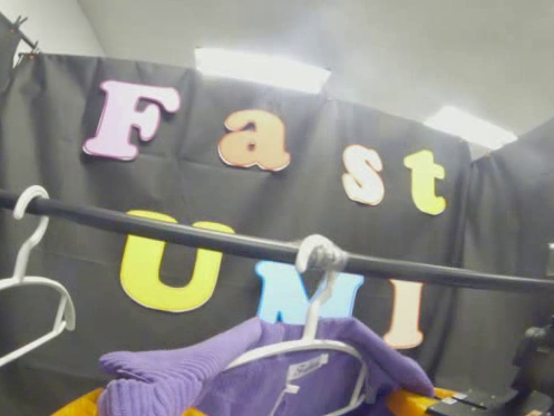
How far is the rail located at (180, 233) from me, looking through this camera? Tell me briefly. The depth of the rail located at (180, 233) is 29.1 cm.
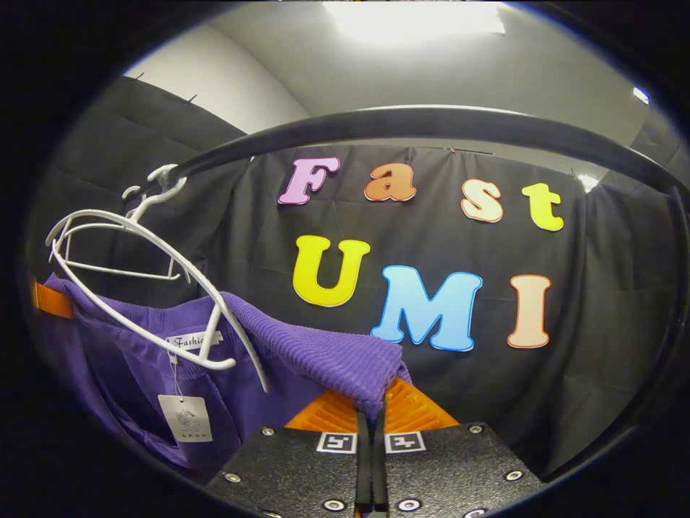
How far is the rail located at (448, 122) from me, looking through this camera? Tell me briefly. The depth of the rail located at (448, 122) is 7.5 cm.
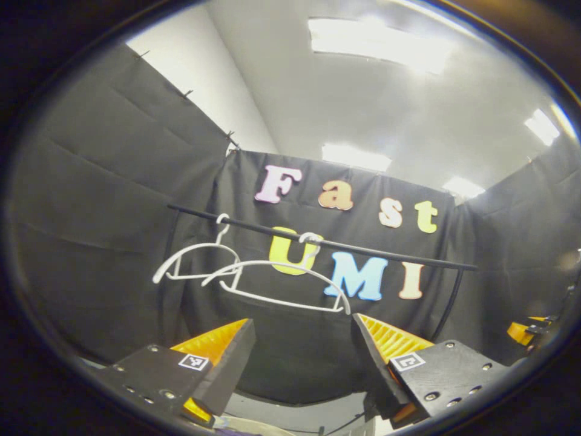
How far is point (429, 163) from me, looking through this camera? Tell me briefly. The depth of point (429, 163) is 239.2 cm.
